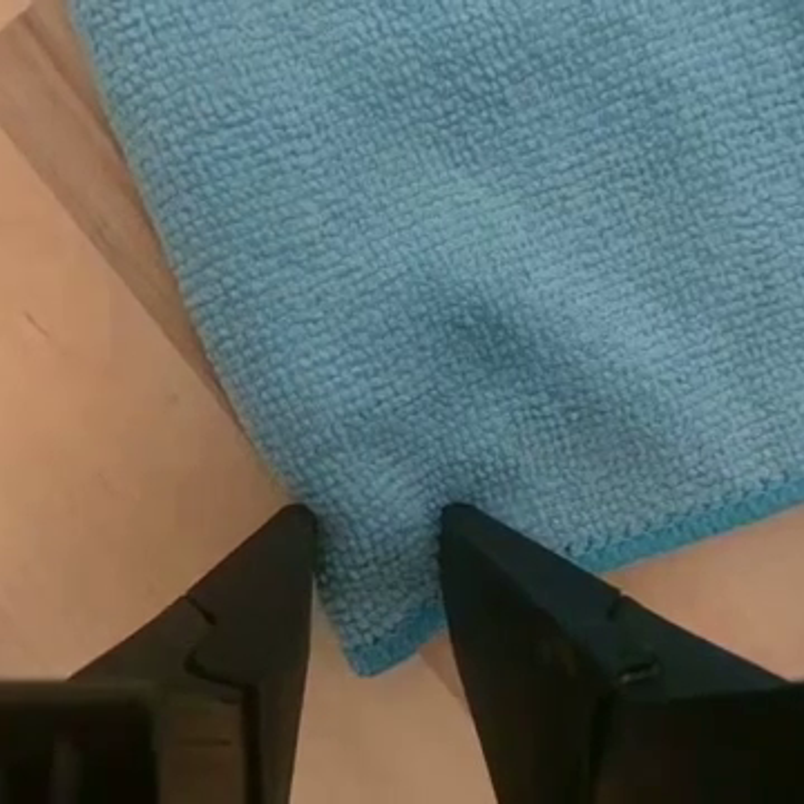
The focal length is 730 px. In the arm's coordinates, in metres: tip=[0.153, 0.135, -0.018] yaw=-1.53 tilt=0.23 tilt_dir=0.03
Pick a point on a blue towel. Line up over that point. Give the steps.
Blue towel: at (595, 237)
Where the gripper would land: (376, 529)
Error right in the image ~ 0.031 m
Error up in the image ~ 0.043 m
Image right, in the arm's axes = (cos(yaw), sin(yaw)) = (cos(-1.53), sin(-1.53)) = (0.041, -0.999)
Image up, in the arm's axes = (-sin(yaw), cos(yaw)) = (0.999, 0.041)
Move = error right * image right + error up * image up = 0.031 * (0.041, -0.999) + 0.043 * (0.999, 0.041) = (0.044, -0.029) m
Target = tip + move = (0.153, 0.135) + (0.044, -0.029) = (0.197, 0.106) m
Distance to move = sqrt(0.044**2 + (-0.029)**2) = 0.053 m
Lined up already (within 0.02 m)? 0.053 >= 0.02, so no
